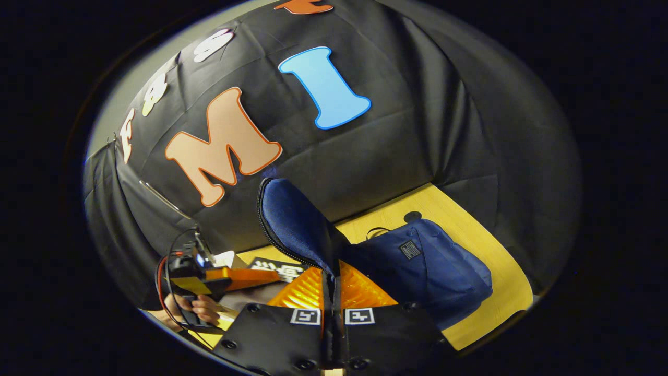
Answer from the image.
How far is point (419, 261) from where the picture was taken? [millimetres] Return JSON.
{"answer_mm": 289}

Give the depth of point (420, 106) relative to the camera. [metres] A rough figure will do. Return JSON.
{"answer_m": 0.36}

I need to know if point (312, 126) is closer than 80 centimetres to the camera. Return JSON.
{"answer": true}

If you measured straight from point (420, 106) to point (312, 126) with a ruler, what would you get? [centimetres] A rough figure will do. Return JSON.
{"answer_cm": 31}

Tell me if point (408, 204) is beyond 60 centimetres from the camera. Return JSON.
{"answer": false}

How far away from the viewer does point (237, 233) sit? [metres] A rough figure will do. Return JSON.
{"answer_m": 0.57}

